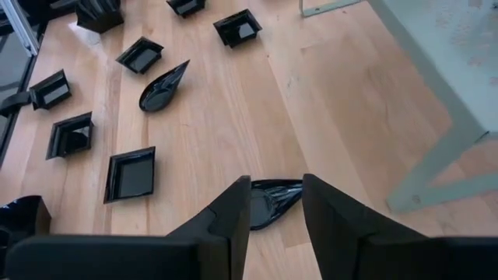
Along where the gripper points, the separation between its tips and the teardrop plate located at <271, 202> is 11.8 centimetres.
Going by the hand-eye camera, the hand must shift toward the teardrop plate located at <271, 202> down.
